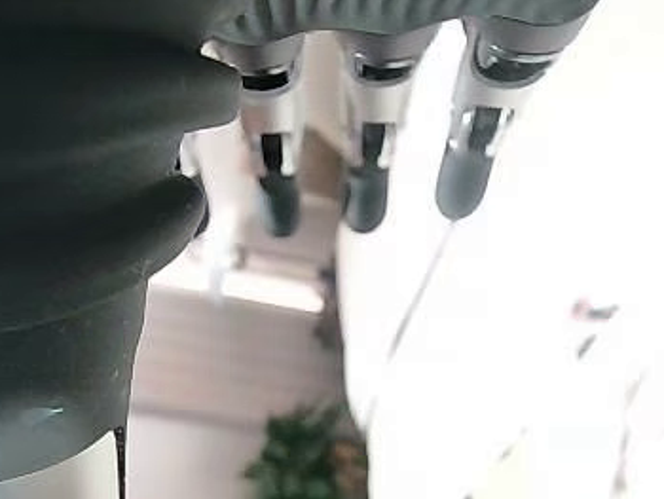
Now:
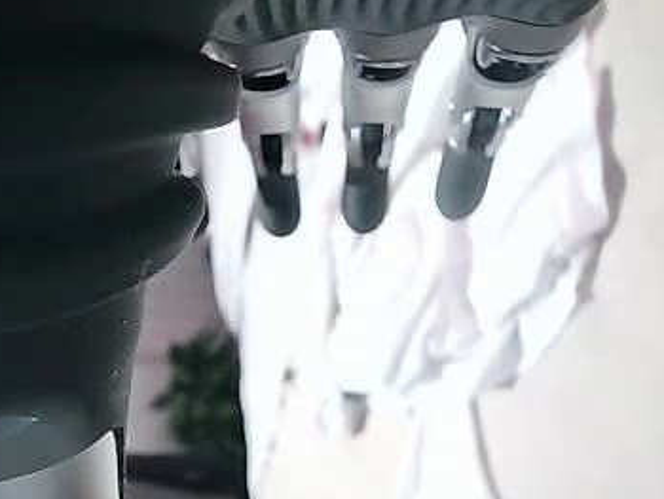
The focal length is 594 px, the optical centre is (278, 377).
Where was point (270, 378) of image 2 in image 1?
[431, 495]
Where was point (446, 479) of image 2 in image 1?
out of view
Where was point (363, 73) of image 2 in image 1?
on the gripper
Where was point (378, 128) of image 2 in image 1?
on the gripper
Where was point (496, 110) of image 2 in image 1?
on the gripper
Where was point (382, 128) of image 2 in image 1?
on the gripper
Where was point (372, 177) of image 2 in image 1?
on the gripper
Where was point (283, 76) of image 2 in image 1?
on the gripper
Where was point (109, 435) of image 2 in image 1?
on the gripper
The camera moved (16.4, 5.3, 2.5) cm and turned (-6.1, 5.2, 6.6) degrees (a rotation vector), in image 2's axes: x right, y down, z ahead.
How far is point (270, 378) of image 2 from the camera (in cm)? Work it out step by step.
Match in image 1: (431, 495)
Lens distortion: small
Corrected for the turn = (431, 495) rotated by (6.1, -5.2, -6.6) degrees = (382, 414)
Parallax in x = 382 - 270 = 112 px
Pixels from centre = 382 - 278 = 104 px
Depth = (focal length * move right - pixels from centre * move ahead) / parallax = (594 * 16.4 - 104 * 2.5) / 112 = (9741.6 - 260) / 112 = 9481.6 / 112 = 84.7 cm
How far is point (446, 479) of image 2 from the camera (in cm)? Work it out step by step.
Match in image 1: out of view, so can't triangulate
Estimated depth ~ 38.8 cm
